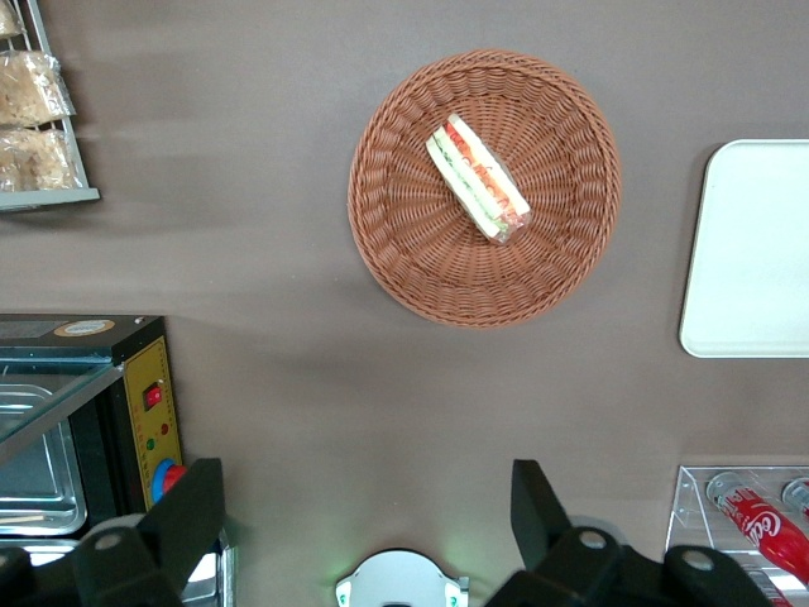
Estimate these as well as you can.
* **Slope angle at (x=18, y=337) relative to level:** 89 degrees
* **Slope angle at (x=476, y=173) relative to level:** 41 degrees
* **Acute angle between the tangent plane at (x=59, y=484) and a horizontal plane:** 8 degrees
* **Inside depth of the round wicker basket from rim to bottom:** 1.9 inches
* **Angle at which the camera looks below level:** 74 degrees
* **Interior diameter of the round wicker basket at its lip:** 10.8 inches
